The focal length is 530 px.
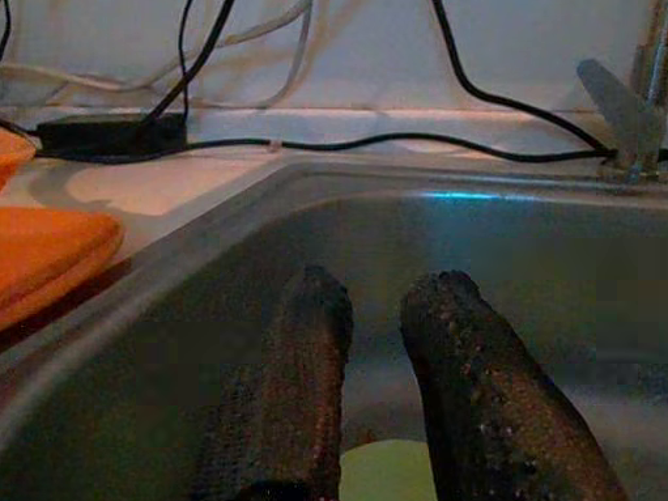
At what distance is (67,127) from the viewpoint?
0.51 metres

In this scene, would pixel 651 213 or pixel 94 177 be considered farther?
pixel 94 177

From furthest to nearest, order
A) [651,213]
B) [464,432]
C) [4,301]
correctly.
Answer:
[651,213] → [4,301] → [464,432]

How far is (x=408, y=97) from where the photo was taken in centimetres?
45.7

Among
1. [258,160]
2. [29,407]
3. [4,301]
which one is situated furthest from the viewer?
[258,160]

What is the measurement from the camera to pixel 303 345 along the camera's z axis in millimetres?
73

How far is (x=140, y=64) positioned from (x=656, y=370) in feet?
1.73

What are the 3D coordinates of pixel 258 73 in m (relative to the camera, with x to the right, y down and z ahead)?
(-0.071, -0.165, 0.487)

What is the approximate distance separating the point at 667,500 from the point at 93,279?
1.228ft

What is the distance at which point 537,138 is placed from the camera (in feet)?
1.38

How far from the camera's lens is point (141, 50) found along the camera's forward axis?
1.668ft

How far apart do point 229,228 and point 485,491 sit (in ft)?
0.93

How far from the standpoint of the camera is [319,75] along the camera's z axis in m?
0.47

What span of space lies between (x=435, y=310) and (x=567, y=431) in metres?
0.03

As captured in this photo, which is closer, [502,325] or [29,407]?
[502,325]

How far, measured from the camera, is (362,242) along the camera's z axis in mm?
379

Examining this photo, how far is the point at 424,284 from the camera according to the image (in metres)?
0.09

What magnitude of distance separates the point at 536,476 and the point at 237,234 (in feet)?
0.90

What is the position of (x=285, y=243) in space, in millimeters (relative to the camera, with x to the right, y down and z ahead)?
(-32, -5, 342)

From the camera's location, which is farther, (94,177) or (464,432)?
(94,177)

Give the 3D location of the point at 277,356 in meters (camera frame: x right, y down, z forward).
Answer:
(-0.008, 0.014, 0.071)

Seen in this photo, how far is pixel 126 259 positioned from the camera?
27.5 centimetres

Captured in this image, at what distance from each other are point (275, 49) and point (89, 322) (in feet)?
1.09
